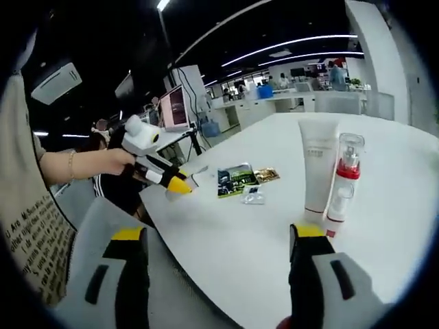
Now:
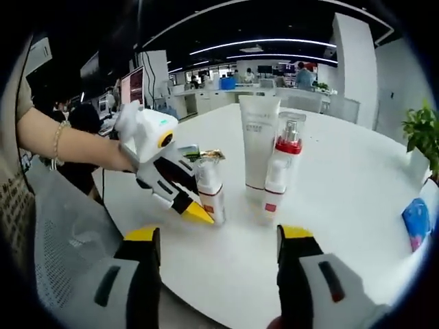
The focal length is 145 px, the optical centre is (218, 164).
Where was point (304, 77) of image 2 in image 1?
[336, 75]
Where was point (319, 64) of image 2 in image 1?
[346, 58]
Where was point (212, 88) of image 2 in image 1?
[250, 98]
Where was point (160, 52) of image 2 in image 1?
[193, 67]
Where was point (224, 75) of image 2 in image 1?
[259, 83]
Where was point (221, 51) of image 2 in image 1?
[252, 58]
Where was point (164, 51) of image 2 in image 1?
[196, 66]
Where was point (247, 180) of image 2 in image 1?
[307, 204]
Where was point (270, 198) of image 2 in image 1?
[332, 225]
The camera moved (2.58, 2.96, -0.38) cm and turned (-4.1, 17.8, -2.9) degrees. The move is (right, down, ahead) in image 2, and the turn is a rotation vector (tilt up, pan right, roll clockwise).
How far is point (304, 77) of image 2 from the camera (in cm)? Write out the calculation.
Match in image 1: (336, 75)
Lens distortion: too large to triangulate
Depth by eye ≈ 281.3 cm
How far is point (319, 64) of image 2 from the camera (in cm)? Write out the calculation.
Match in image 1: (346, 58)
Lens distortion: too large to triangulate
Depth by eye ≈ 336.9 cm
